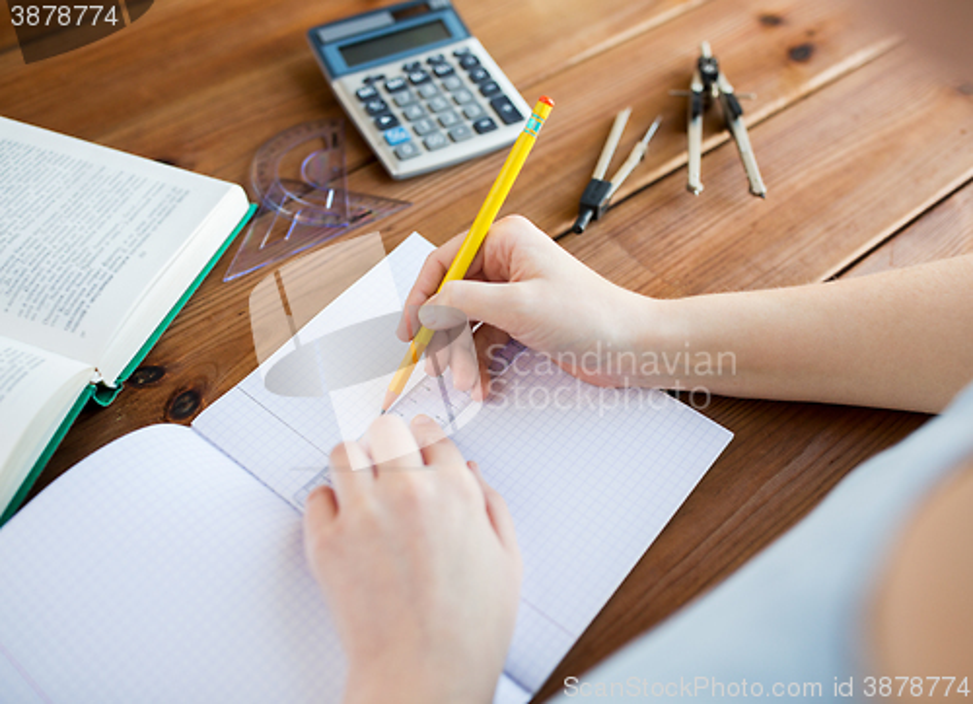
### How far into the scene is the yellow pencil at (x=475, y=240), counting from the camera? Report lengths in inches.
18 inches.

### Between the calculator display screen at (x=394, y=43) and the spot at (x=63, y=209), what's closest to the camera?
The spot at (x=63, y=209).

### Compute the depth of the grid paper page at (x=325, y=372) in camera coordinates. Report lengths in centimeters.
45 centimeters.

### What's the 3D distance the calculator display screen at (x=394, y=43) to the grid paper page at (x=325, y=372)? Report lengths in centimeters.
26 centimeters.

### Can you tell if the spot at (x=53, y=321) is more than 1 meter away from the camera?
No.

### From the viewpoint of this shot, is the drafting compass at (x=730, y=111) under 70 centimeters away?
Yes.

